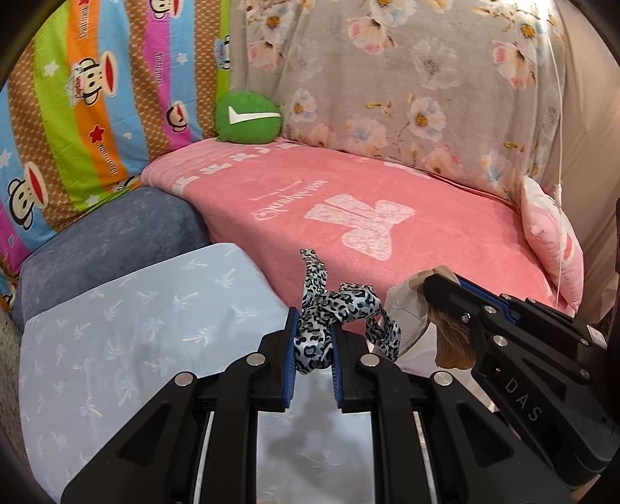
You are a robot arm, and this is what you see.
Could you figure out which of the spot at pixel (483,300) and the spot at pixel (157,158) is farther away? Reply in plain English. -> Of the pair the spot at pixel (483,300) and the spot at pixel (157,158), the one farther out is the spot at pixel (157,158).
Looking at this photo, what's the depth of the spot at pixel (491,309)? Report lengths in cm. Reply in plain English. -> The camera is separated from the spot at pixel (491,309) by 8.9 centimeters.
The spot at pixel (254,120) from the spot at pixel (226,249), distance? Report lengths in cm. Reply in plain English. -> The spot at pixel (254,120) and the spot at pixel (226,249) are 84.8 centimeters apart.
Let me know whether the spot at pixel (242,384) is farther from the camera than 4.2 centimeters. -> Yes
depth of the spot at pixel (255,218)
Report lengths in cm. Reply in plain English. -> The distance between the lens and the spot at pixel (255,218) is 54.5 centimeters.
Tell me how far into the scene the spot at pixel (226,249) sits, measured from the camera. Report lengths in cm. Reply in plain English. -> The camera sees the spot at pixel (226,249) at a depth of 50.9 centimeters.
